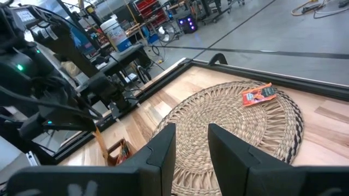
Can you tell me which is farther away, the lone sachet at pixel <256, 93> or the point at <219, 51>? the point at <219, 51>
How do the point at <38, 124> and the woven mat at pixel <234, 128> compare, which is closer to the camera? the point at <38, 124>
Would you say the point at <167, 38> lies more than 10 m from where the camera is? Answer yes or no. no
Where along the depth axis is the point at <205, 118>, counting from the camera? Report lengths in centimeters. 48.3 cm
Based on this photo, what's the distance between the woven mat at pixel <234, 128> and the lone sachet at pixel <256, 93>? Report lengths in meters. 0.115 m
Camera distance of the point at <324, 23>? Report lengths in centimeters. 239.3 cm
